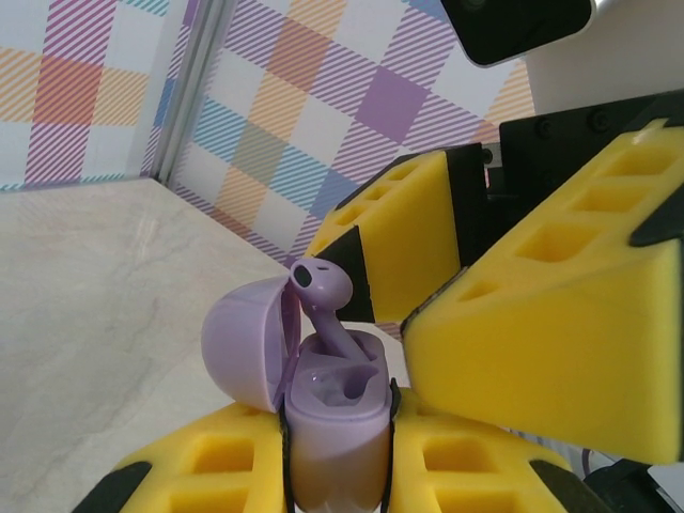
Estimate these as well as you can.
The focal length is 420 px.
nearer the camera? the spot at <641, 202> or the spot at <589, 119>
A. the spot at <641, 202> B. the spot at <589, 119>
A.

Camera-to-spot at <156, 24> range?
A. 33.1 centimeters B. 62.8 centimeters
B.

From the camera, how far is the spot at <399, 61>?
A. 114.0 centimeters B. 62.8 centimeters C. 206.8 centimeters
B.

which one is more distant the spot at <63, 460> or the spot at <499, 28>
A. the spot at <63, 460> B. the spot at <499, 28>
A.

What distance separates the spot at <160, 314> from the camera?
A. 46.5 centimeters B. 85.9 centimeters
A.

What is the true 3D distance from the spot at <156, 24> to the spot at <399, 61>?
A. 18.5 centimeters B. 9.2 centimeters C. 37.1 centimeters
C.

